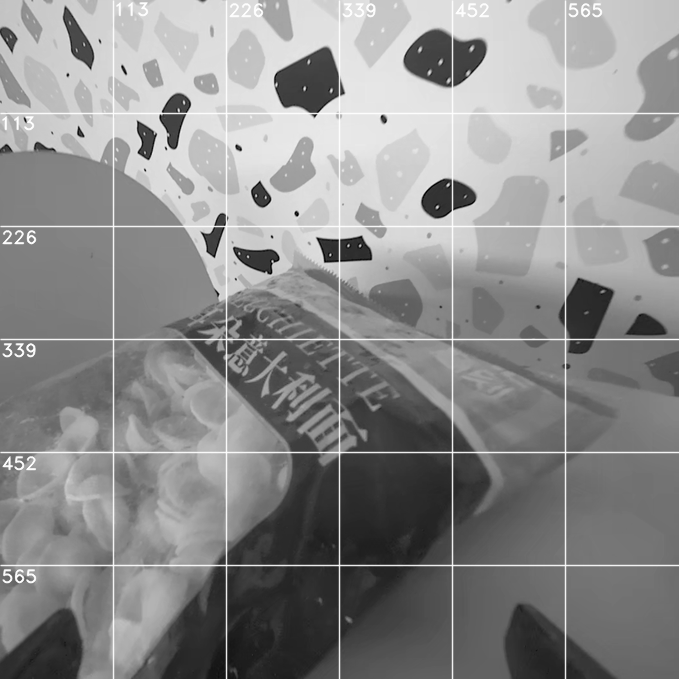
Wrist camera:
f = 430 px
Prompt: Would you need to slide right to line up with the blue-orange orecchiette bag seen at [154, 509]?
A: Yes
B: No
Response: B

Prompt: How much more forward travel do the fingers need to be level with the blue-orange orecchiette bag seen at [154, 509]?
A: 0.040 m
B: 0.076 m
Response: A

